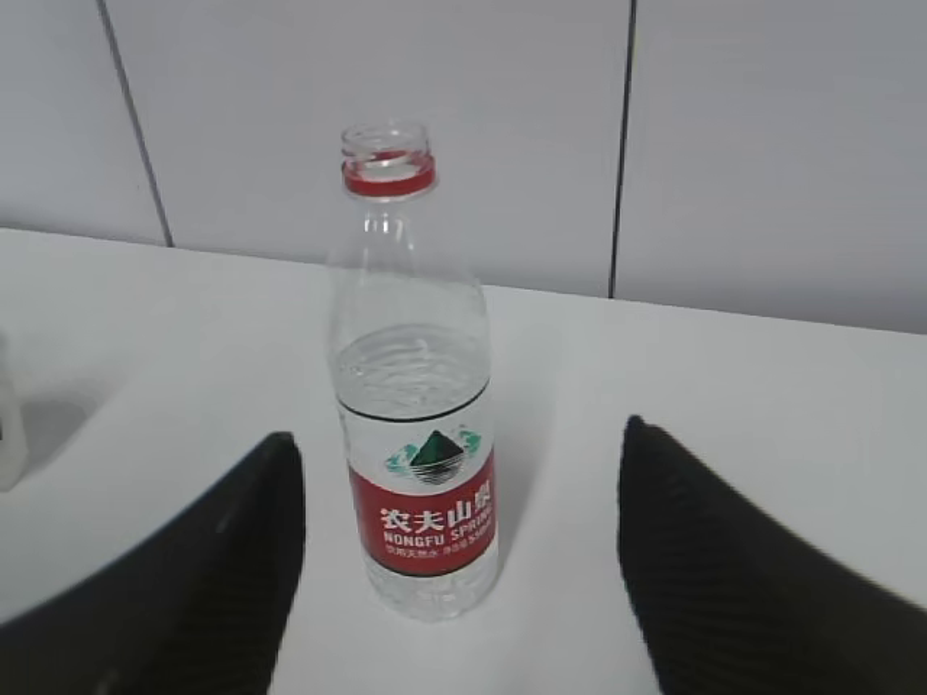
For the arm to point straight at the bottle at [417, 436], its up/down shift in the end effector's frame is 79 mm down.
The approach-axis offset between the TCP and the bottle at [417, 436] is 129 mm.
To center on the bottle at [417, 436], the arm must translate left.
